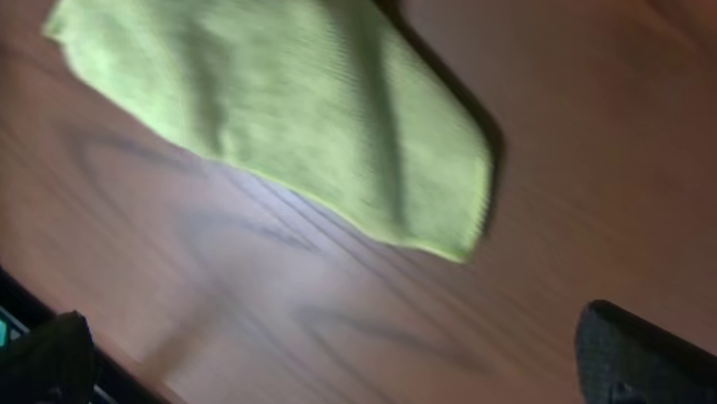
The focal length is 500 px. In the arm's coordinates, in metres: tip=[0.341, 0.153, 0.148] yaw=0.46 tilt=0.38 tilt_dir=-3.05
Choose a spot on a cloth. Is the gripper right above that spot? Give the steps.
Cloth: at (223, 34)
Where the gripper would land: (439, 147)
Gap right in the picture ~ -0.088 m
Gap up in the picture ~ 0.052 m
Picture right, in the arm's axes = (cos(yaw), sin(yaw)) = (cos(0.46), sin(0.46)) = (0.896, 0.444)
Picture up, in the arm's axes = (-sin(yaw), cos(yaw)) = (-0.444, 0.896)
Move = gap right * picture right + gap up * picture up = -0.088 * (0.896, 0.444) + 0.052 * (-0.444, 0.896) = (-0.102, 0.008) m
Goal = tip + move = (0.341, 0.153) + (-0.102, 0.008) = (0.239, 0.161) m
Distance to move = sqrt((-0.102)**2 + 0.008**2) = 0.102 m
Lined up (within 0.02 m)? 0.102 >= 0.02, so no
